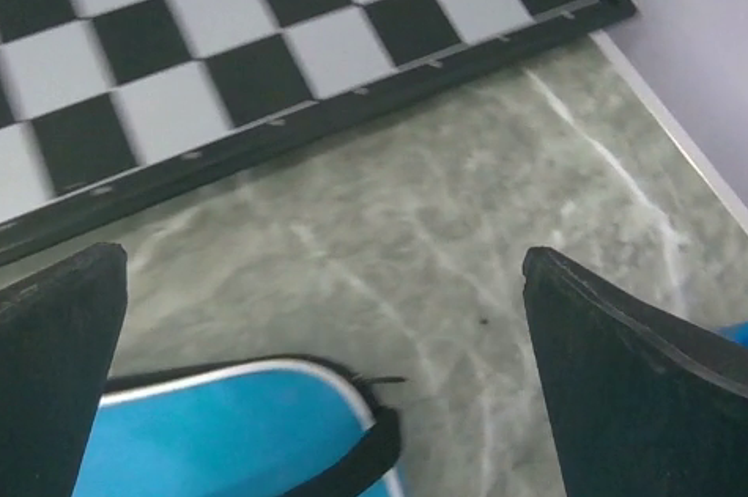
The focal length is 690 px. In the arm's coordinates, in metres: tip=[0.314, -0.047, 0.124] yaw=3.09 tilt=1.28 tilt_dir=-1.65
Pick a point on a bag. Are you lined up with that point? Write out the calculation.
Bag: at (240, 450)
Going straight down, the gripper lands at: (309, 351)
Offset right in the image ≈ -0.022 m
Offset up in the image ≈ -0.036 m
Image right, in the arm's axes = (cos(yaw), sin(yaw)) = (cos(3.09), sin(3.09)) = (-0.999, 0.052)
Image up, in the arm's axes = (-sin(yaw), cos(yaw)) = (-0.052, -0.999)
Move = offset right * image right + offset up * image up = -0.022 * (-0.999, 0.052) + (-0.036) * (-0.052, -0.999) = (0.024, 0.035) m
New position = tip + move = (0.314, -0.047) + (0.024, 0.035) = (0.338, -0.012) m
Length of the move = sqrt(0.024^2 + 0.035^2) = 0.042 m
Lined up (within 0.02 m)? 0.042 >= 0.02, so no
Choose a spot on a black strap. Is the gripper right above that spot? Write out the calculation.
Black strap: at (333, 493)
Going straight down, the gripper lands at: (309, 351)
Offset right in the image ≈ 0.006 m
Offset up in the image ≈ -0.048 m
Image right, in the arm's axes = (cos(yaw), sin(yaw)) = (cos(3.09), sin(3.09)) = (-0.999, 0.052)
Image up, in the arm's axes = (-sin(yaw), cos(yaw)) = (-0.052, -0.999)
Move = offset right * image right + offset up * image up = 0.006 * (-0.999, 0.052) + (-0.048) * (-0.052, -0.999) = (-0.003, 0.048) m
New position = tip + move = (0.314, -0.047) + (-0.003, 0.048) = (0.311, 0.001) m
Length of the move = sqrt((-0.003)^2 + 0.048^2) = 0.048 m
Lined up (within 0.02 m)? 0.048 >= 0.02, so no
